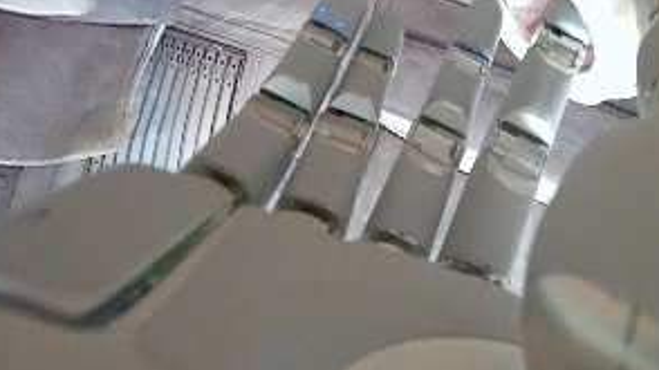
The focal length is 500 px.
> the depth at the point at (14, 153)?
63.8 cm.
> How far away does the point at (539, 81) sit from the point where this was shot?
12.2 cm.
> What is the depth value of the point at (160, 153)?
59.9 cm.
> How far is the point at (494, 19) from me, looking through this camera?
13.8 cm.
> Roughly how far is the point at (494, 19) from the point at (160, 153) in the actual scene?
51.1 cm.
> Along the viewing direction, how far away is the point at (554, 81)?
12.2 cm.
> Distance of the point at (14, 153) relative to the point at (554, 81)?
64.6 cm.
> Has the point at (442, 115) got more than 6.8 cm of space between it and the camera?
Yes.
